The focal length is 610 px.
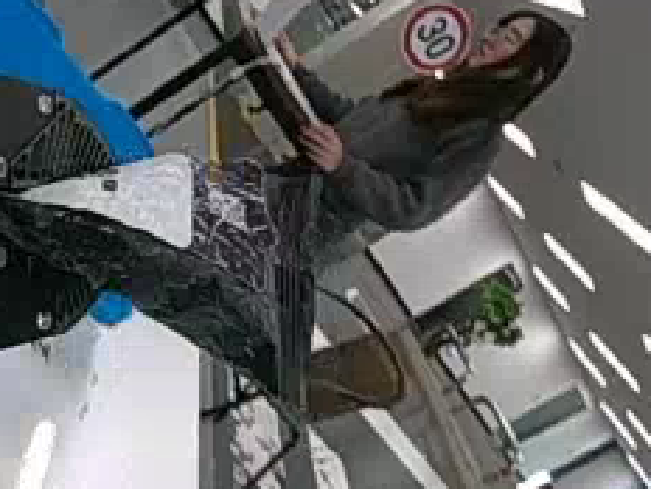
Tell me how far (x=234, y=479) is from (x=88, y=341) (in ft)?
6.41

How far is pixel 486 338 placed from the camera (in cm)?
807.6

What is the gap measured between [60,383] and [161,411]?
0.417ft

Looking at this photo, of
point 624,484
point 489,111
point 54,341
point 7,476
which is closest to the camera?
point 7,476

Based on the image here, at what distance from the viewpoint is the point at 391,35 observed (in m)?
5.33

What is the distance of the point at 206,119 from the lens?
4.96 m

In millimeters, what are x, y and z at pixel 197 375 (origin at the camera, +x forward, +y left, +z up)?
(654, 137, -138)

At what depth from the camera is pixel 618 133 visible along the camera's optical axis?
4.33 meters

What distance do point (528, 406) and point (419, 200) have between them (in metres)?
6.98

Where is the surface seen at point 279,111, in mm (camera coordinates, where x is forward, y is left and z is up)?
(1388, 108, 309)

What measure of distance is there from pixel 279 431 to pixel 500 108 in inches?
75.80

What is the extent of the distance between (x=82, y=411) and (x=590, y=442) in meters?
8.14

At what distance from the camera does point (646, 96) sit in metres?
3.76

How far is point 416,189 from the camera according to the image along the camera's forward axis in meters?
1.66

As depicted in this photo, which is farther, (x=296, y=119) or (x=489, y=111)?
(x=489, y=111)

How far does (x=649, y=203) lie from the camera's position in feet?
14.75

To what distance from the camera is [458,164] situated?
166.2cm

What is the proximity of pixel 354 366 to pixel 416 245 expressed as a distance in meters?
5.92

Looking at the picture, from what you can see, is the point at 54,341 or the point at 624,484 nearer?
the point at 54,341

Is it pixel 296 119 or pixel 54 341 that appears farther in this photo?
pixel 296 119

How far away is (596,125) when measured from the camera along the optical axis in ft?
15.01

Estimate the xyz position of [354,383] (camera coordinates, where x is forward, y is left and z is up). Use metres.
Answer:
(2.056, -0.095, -0.458)

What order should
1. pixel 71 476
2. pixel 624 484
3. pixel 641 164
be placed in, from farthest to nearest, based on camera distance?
pixel 624 484 > pixel 641 164 > pixel 71 476
